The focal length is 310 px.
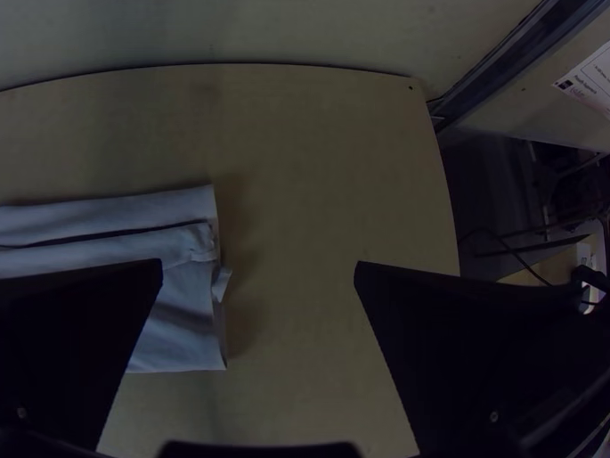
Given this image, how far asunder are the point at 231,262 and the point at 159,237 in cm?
7.6

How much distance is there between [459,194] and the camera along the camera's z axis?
4.870ft

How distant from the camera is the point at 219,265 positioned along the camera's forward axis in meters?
0.290

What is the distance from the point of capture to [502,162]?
1645mm

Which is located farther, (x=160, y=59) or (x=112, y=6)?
(x=160, y=59)

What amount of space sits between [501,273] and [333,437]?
1.617 meters

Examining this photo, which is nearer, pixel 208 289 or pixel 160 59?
pixel 208 289

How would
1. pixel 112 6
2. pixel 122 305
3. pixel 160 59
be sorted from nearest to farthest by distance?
pixel 122 305
pixel 112 6
pixel 160 59

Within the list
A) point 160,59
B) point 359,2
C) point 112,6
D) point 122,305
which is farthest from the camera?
point 160,59

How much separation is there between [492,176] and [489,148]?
0.187m

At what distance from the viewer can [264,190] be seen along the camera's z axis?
1.055 feet

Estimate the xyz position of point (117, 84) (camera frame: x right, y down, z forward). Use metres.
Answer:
(-0.223, -0.172, 0.288)

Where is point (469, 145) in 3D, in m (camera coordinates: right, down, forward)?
(0.987, -0.449, 1.570)

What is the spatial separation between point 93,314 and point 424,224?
373mm

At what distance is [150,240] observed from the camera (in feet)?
0.878

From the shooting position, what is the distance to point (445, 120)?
575 millimetres

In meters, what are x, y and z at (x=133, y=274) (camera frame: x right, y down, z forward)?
(-0.050, 0.015, 0.079)

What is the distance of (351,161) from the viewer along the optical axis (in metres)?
0.355

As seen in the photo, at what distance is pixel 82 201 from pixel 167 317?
15.0 centimetres

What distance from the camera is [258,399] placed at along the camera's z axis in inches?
11.41

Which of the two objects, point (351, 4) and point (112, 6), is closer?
point (112, 6)

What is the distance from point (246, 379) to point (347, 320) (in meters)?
0.125

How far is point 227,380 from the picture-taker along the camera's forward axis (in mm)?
284
